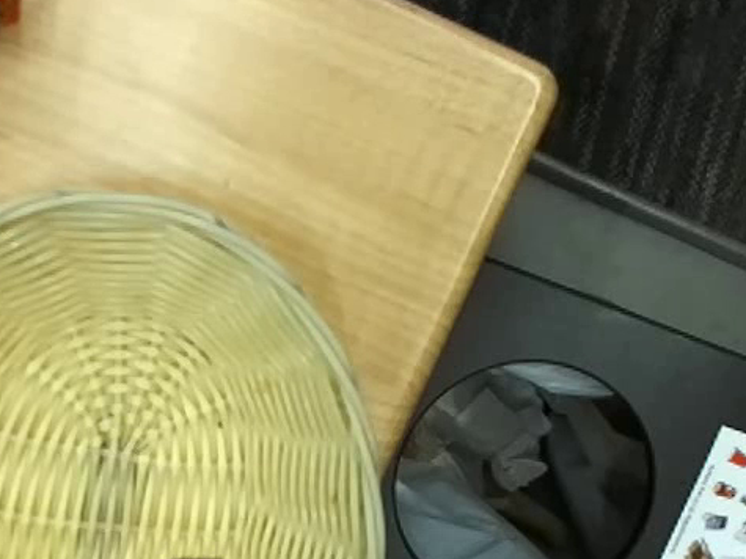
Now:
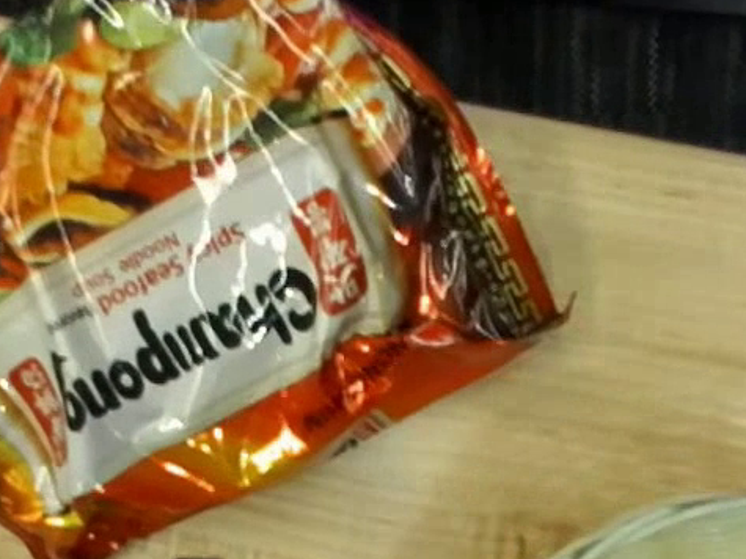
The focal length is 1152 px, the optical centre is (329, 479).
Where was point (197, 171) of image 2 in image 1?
out of view
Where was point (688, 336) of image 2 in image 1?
[137, 69]
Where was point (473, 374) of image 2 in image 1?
out of view
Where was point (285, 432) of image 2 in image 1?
out of view
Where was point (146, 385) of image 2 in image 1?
out of view
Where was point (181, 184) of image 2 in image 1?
out of view
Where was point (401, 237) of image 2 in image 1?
out of view
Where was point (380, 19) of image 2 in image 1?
out of view
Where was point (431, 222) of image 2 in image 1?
out of view
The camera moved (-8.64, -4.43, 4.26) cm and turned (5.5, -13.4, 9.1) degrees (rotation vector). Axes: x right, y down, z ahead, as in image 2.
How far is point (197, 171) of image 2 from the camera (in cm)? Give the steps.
Same point in image 1: out of view, so can't triangulate
Depth by eye: about 27.6 cm
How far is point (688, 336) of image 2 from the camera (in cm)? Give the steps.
Same point in image 1: (137, 69)
Lens distortion: small
Without the rotation = (137, 69) rotated by (-5.5, 13.4, -9.1) degrees = (358, 208)
Parallax in x = 358 - 688 = -330 px
Pixels from centre = 358 - 329 = 29 px
Depth = (focal length * move right - pixels from centre * move ahead) / parallax = (1152 * (-8.64) - 29 * 4.26) / (-330) = (-9953.28 - 123.54) / (-330) = -10076.82 / (-330) = 30.5 cm
